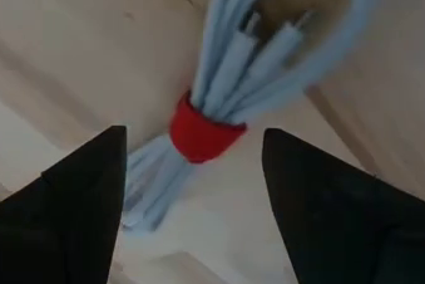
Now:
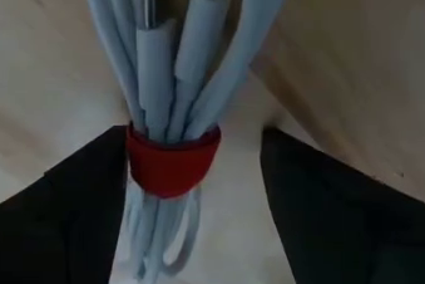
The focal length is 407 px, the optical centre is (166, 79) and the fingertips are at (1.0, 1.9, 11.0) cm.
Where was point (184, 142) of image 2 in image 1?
[224, 123]
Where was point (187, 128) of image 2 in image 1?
[232, 114]
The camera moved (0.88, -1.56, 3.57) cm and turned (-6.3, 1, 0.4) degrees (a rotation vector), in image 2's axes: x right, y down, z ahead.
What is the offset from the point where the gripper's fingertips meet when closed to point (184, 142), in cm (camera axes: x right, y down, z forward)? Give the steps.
Match in image 1: (224, 123)
Lens distortion: small
Without the rotation = (224, 123) rotated by (6.3, -1, -0.4) degrees = (217, 78)
Shift in y = 78 - 142 = -64 px
Pixels from centre = 78 - 79 = -1 px
Depth = (focal length * move down - pixels from centre * move ahead) / shift = (407 * (-1.56) - (-1) * 3.57) / (-64) = (-634.92 - (-3.57)) / (-64) = -631.35 / (-64) = 9.9 cm
Right of the camera = (x - centre x) * depth / focal length = (184 - 166) * 9.9 / 407 = 0.4 cm
Down from the camera = (y - centre y) * depth / focal length = (142 - 79) * 9.9 / 407 = 1.5 cm
From the fingertips = (right, down, depth) - fingertips = (0.4, 1.5, 9.9) - (1.0, 1.9, 11.0) = (-0.6, -0.4, -1.1) cm
If I closed now, would that point be between the fingertips? yes
